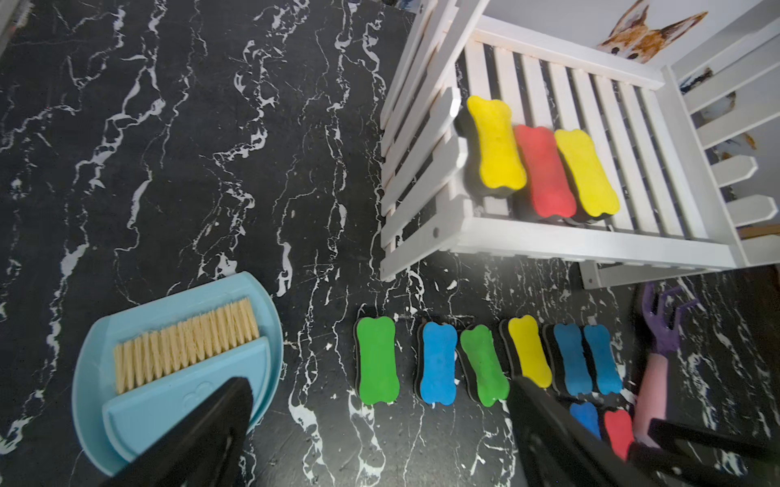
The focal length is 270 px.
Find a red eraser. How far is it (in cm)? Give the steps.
Position in the image: (553, 200)
Edges: (529, 127), (558, 215)
Span in the image = sqrt((558 - 529)^2 + (215 - 127)^2) = 93 px
Physical span ≈ 6.6 cm
Depth = focal length * physical span / span in the image = 270 * 6.6 / 93 = 19.2 cm
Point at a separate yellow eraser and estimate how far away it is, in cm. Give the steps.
Position in the image: (599, 201)
Edges: (566, 130), (604, 213)
Span in the image = sqrt((604 - 566)^2 + (213 - 130)^2) = 91 px
Physical span ≈ 6.8 cm
Depth = focal length * physical span / span in the image = 270 * 6.8 / 91 = 20.2 cm
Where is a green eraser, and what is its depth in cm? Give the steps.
Position in the image: (375, 332)
Edges: (357, 361), (395, 359)
Span in the image = sqrt((395 - 357)^2 + (361 - 359)^2) = 38 px
Physical span ≈ 3.6 cm
Depth = focal length * physical span / span in the image = 270 * 3.6 / 38 = 25.6 cm
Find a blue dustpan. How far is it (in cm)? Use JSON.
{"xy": [93, 398], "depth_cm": 20.7}
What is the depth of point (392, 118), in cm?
31.2
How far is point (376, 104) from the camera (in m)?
0.367
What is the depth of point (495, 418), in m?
0.289
